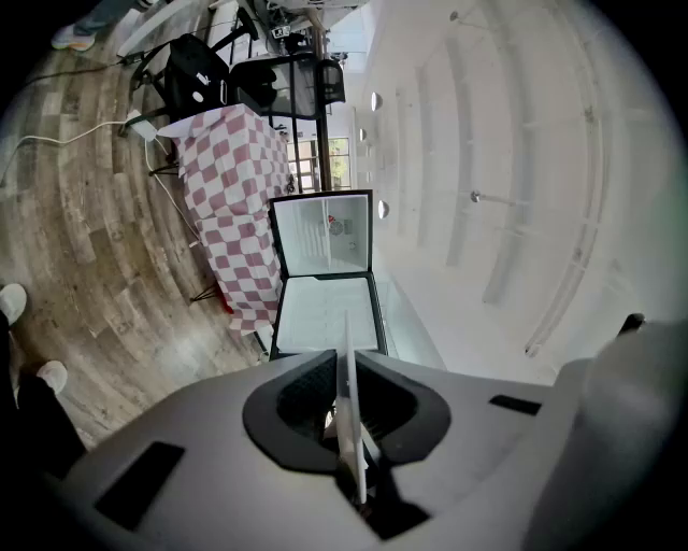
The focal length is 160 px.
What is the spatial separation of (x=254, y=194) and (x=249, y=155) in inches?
6.20

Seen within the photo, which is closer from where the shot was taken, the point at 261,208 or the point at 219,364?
the point at 261,208

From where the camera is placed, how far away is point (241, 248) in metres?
0.647

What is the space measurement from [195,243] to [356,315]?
0.865 m

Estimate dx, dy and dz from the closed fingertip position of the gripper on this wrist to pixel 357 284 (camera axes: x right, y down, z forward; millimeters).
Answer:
(57, -1, 661)

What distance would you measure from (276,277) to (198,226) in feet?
1.489

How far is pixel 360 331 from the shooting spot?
0.621 metres

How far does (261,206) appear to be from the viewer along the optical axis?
24.80 inches

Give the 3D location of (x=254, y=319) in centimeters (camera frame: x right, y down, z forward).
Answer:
(-51.7, 26.3, 85.2)

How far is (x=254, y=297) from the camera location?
2.554 ft

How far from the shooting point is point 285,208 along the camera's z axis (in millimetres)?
781

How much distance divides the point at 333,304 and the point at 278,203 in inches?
20.06

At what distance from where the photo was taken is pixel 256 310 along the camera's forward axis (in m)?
0.835

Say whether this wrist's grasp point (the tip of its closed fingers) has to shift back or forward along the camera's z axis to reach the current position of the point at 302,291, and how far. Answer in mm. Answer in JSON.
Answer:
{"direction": "forward", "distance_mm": 646}

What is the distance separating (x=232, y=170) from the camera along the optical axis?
0.501 meters

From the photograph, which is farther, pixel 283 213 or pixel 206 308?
pixel 206 308

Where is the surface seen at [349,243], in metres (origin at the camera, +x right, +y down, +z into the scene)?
(0.038, -0.183, 0.980)

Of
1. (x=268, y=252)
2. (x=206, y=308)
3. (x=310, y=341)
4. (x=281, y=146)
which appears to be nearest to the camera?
(x=310, y=341)

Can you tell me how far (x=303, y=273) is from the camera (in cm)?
84.2

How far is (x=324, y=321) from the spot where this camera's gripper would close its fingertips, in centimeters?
57.3

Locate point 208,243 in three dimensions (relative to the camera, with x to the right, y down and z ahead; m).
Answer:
(-0.641, -0.142, 0.630)

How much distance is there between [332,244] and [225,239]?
1.909ft

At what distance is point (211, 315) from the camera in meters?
1.086

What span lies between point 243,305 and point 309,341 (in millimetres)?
482

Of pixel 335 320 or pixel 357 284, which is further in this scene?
pixel 357 284

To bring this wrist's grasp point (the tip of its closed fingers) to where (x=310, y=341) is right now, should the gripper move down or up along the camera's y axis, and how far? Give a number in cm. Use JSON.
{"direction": "down", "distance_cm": 21.1}

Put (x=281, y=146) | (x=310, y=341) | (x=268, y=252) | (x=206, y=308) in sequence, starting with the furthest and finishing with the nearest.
(x=206, y=308) > (x=281, y=146) > (x=268, y=252) > (x=310, y=341)
